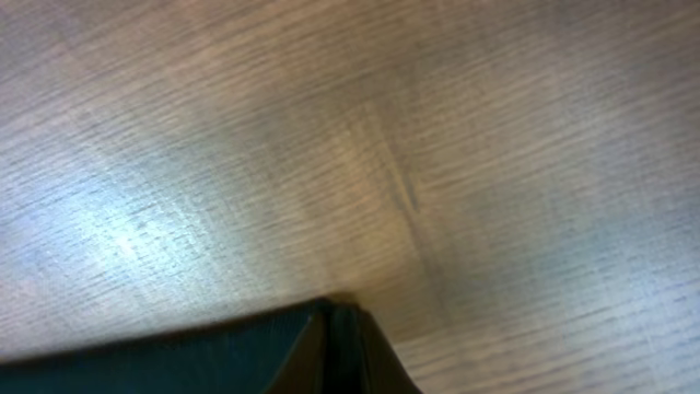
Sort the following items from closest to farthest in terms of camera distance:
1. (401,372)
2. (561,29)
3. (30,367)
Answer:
(401,372) < (561,29) < (30,367)

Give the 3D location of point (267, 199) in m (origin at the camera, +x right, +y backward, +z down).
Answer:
(-0.021, -0.096, 0.001)

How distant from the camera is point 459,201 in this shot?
9.2cm

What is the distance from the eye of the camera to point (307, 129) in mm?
92

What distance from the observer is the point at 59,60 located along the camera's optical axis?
0.095 meters

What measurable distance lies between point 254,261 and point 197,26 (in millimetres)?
63

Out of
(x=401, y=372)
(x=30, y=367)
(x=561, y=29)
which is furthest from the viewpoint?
(x=30, y=367)

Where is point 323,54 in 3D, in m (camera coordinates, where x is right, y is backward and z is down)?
(-0.006, -0.089, -0.036)

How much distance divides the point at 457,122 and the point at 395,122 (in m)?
0.016

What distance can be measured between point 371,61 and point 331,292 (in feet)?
0.203

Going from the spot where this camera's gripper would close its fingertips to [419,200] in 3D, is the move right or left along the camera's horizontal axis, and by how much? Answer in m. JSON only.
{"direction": "right", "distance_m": 0.019}

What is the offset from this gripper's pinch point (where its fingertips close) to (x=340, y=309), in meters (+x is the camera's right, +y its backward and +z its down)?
(-0.001, -0.003, -0.004)

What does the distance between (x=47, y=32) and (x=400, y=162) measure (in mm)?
100

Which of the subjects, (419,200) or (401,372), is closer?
(401,372)

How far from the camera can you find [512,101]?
0.087 metres

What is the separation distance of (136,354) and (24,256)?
4.4 centimetres

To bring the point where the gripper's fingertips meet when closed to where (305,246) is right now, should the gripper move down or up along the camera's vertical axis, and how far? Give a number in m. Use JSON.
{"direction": "up", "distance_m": 0.021}

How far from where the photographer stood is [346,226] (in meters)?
0.095

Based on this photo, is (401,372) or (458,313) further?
(458,313)

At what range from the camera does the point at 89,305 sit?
104mm

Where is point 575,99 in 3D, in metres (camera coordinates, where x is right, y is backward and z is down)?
(0.056, -0.086, -0.024)

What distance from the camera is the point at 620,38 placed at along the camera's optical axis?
0.084m

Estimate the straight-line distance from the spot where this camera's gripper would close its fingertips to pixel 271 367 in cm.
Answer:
2.5

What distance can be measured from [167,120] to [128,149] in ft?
0.046

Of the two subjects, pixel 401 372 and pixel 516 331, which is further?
pixel 516 331

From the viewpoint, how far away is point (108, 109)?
0.313 ft

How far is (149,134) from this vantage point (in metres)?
0.095
